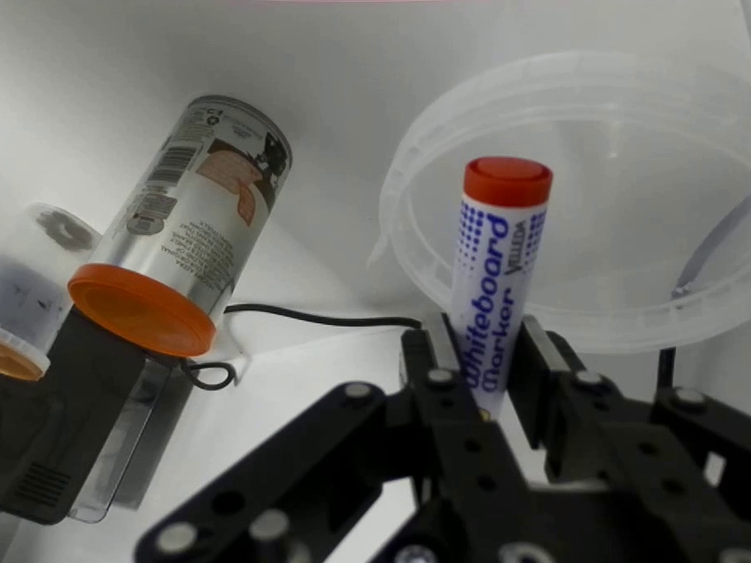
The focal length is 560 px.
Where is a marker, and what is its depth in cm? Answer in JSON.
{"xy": [508, 182], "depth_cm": 12.9}
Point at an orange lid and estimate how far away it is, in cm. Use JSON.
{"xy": [130, 303], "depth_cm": 28.0}
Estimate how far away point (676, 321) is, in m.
0.170
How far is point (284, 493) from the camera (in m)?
0.093
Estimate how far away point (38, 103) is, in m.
0.384
